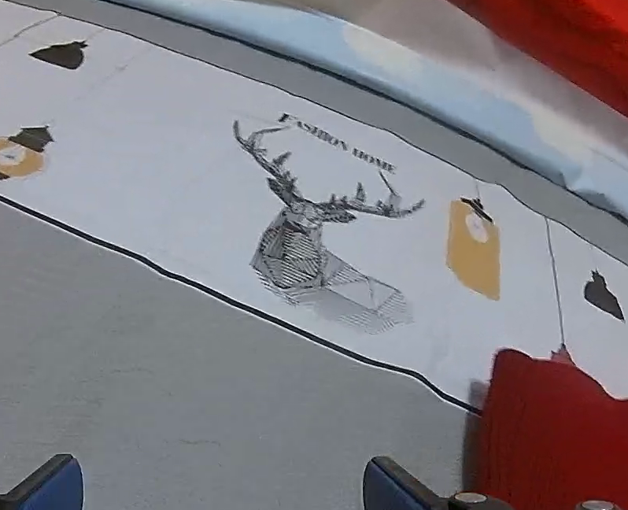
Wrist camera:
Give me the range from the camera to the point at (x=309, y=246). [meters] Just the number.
0.437
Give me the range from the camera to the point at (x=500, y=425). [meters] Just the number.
0.347
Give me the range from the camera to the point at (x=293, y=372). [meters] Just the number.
0.350
